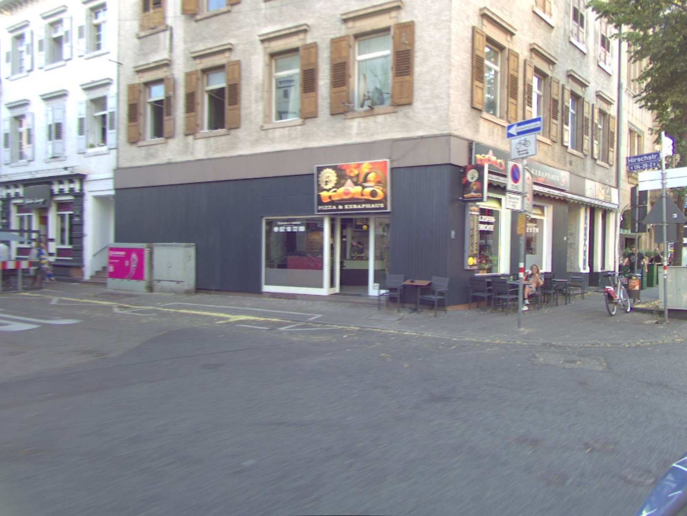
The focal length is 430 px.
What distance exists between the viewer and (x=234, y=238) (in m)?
13.5

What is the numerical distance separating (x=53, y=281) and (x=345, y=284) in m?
12.2

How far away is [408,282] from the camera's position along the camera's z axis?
10.5 meters

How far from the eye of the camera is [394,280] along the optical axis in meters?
11.1

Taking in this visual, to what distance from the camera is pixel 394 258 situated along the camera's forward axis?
11.2 metres

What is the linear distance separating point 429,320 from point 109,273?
11870mm

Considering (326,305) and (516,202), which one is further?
(326,305)

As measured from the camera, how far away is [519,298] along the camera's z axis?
11090 mm

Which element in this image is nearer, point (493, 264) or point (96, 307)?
point (96, 307)

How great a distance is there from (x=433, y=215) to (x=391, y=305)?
252 centimetres

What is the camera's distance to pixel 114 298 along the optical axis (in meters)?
13.1

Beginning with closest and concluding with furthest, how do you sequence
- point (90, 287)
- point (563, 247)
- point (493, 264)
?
point (493, 264)
point (563, 247)
point (90, 287)

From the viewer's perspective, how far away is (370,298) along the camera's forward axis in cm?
1159

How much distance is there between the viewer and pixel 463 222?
10932mm

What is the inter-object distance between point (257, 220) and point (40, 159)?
12.4m

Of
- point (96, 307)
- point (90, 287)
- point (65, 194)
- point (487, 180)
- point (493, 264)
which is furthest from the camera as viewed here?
point (65, 194)

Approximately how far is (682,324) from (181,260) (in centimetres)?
1345

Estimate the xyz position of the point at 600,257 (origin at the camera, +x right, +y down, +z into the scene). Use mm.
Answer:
(10563, -28, 17541)

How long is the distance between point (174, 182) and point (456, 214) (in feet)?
31.4

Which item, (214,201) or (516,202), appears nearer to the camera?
(516,202)

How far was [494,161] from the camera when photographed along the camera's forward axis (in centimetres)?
1149

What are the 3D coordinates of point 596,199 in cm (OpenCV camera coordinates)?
(956, -213, 1609)

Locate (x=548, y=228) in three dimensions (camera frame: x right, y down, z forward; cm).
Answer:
(704, -96, 1458)
